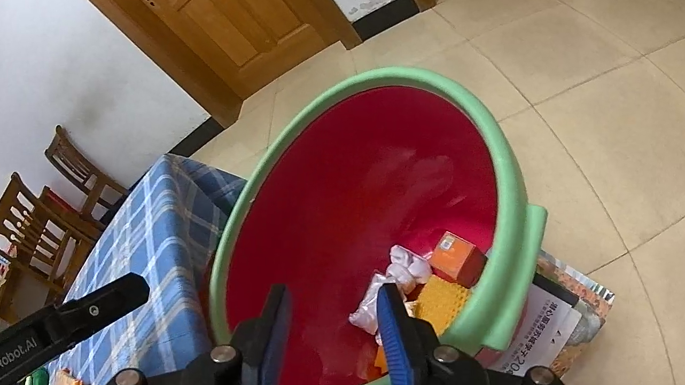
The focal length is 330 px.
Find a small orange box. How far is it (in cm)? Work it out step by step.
Position in the image: (457, 253)
Endpoints: (447, 281), (467, 241)
Span in the image = √((467 − 447)² + (281 − 241)²) = 45 px
Physical span ≈ 4.9 cm
Distance from the camera = focal length × physical span / span in the image = 330 × 4.9 / 45 = 35.9 cm
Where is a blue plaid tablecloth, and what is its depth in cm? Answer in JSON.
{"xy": [155, 245], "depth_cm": 28.8}
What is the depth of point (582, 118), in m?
0.658
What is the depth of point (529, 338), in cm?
29.2
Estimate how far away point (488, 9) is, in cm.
114.2
